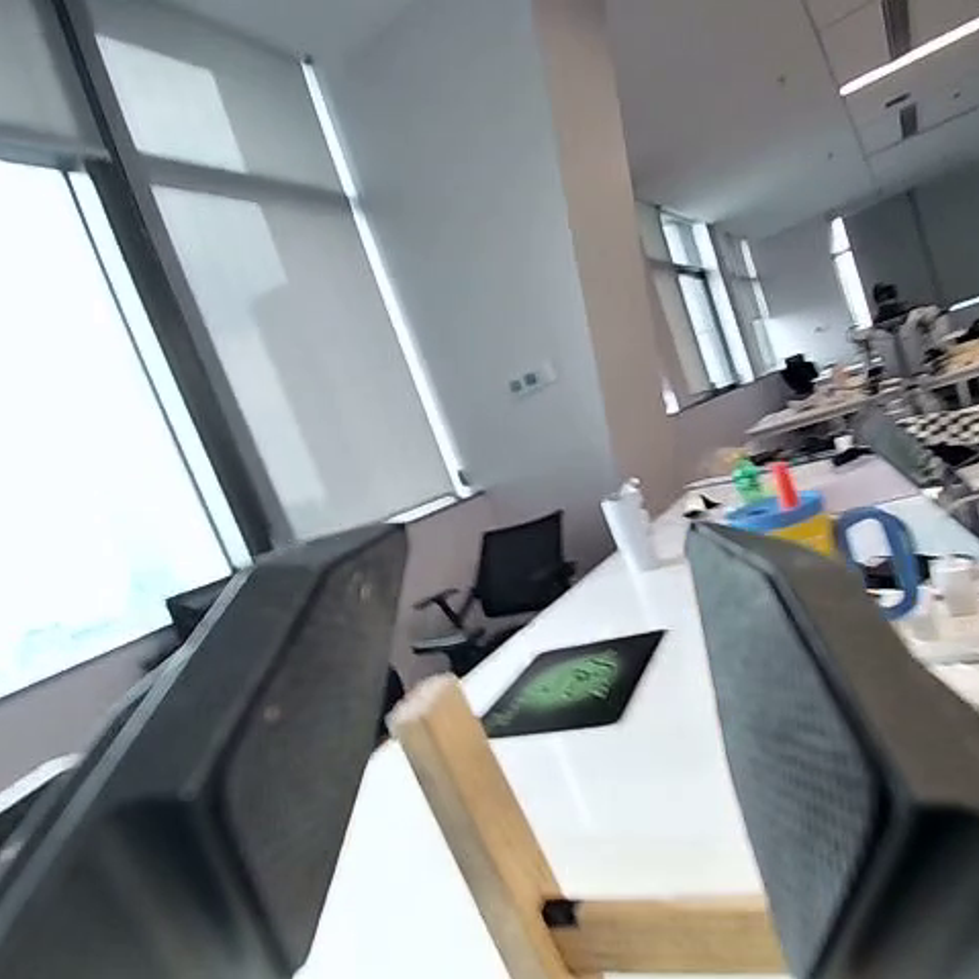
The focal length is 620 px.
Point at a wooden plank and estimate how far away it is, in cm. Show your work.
Location: (467, 787)
Opposite edges: (453, 853), (525, 818)
Span in pixels = √((525 − 453)² + (853 − 818)²) = 80 px
Actual span ≈ 3.3 cm
Distance from the camera = focal length × actual span ÷ span in pixels = 620 × 3.3 ÷ 80 = 25.6 cm
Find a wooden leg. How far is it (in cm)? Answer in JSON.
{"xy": [552, 939], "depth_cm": 25.1}
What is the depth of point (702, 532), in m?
0.094
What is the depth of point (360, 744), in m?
0.082
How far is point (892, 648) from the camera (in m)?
0.063
